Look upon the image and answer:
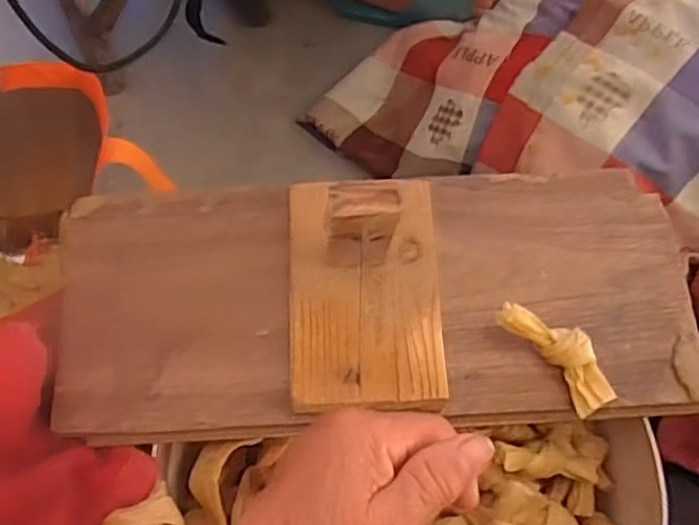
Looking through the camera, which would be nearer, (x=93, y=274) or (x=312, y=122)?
(x=93, y=274)

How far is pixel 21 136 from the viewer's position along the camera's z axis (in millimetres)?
603

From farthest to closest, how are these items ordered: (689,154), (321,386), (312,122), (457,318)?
(312,122), (689,154), (457,318), (321,386)

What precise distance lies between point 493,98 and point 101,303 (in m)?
0.458

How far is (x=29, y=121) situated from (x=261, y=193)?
26.6cm

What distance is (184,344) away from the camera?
0.424 m

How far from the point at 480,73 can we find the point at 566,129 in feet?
0.359

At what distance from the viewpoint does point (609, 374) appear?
0.425m

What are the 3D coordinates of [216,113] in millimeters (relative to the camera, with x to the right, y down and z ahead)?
(-168, -188, 874)

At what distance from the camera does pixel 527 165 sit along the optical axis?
0.713 metres

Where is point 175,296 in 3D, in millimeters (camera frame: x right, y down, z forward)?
(-110, 21, 433)

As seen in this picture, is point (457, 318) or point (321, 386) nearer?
point (321, 386)

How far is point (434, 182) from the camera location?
1.545 ft

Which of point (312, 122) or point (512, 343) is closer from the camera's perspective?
point (512, 343)

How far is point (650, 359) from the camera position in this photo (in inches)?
16.87

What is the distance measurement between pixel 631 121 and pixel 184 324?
45.8cm

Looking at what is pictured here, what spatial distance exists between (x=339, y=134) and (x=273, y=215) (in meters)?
0.384

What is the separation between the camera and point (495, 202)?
0.465 meters

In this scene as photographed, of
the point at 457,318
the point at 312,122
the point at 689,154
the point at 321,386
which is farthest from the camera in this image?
the point at 312,122

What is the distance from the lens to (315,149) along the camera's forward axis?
0.837 meters

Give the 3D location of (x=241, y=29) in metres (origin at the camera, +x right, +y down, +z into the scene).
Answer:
(-0.140, -0.301, 0.898)

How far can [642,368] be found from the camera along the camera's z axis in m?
0.426

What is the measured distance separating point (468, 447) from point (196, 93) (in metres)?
0.701
